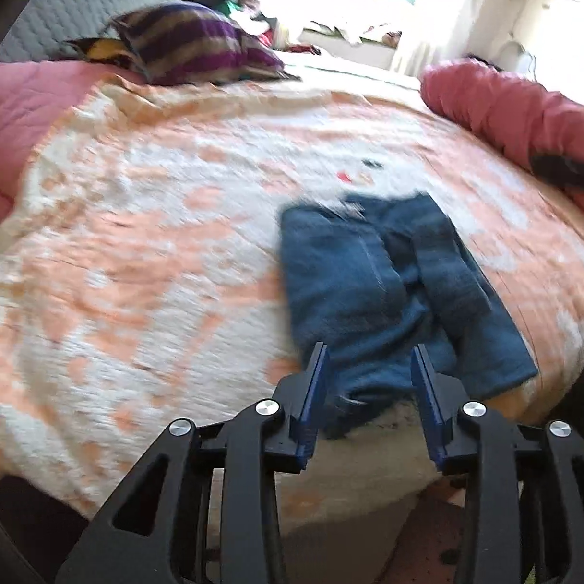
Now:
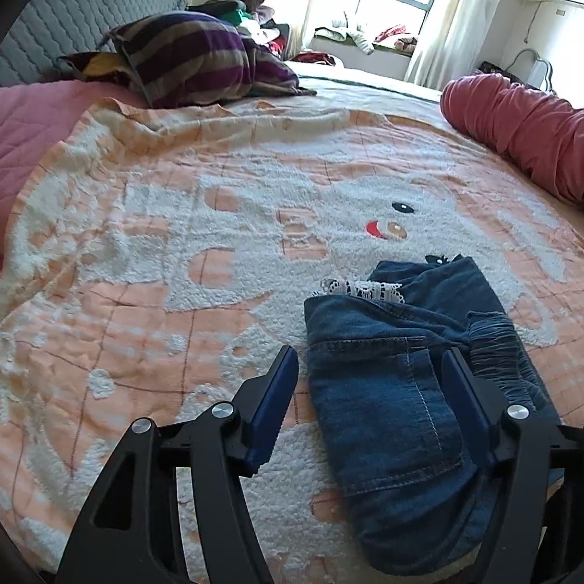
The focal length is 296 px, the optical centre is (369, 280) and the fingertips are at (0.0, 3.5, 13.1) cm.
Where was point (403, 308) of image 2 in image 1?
[363, 221]
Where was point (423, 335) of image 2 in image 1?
[379, 234]
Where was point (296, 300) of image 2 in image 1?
[271, 218]
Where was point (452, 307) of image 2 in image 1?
[408, 226]
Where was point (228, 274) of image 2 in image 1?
[215, 203]
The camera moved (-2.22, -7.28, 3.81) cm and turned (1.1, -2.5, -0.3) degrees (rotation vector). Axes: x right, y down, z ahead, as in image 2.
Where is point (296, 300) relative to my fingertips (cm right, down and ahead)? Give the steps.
Match in image 1: (271, 218)
Lens distortion: small
Without the rotation = (271, 218) rotated by (-1.1, 2.5, 0.3) degrees = (286, 224)
Parallax in y = 224 - 300 = -76 px
Pixels from centre = 224 - 280 = -56 px
Depth = (focal length · move down - pixels from centre · move ahead) / parallax = (296 · (-7.28) - (-56) · 3.81) / (-76) = (-2154.88 - (-213.36)) / (-76) = -1941.52 / (-76) = 25.5 cm
Right of the camera ≈ -6.5 cm
Down from the camera ≈ 1.7 cm
From the fingertips = (right, down, depth) - fingertips = (-6.5, 1.7, 25.5) - (0.0, 3.5, 13.1) = (-6.5, -1.8, 12.4) cm
Between the fingers? no
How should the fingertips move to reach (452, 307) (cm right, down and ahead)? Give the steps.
Match in image 1: (408, 226)
Lens distortion: small
Without the rotation = (408, 226) rotated by (-1.1, 2.5, 0.3) degrees = (421, 232)
Parallax in y = 232 - 307 = -75 px
Pixels from centre = 232 - 280 = -48 px
Depth = (focal length · move down - pixels from centre · move ahead) / parallax = (296 · (-7.28) - (-48) · 3.81) / (-75) = (-2154.88 - (-182.88)) / (-75) = -1972 / (-75) = 26.3 cm
Right of the camera ≈ 7.6 cm
Down from the camera ≈ 2.4 cm
From the fingertips = (right, down, depth) - fingertips = (7.6, 2.4, 26.3) - (0.0, 3.5, 13.1) = (7.6, -1.1, 13.2) cm
Between the fingers? no
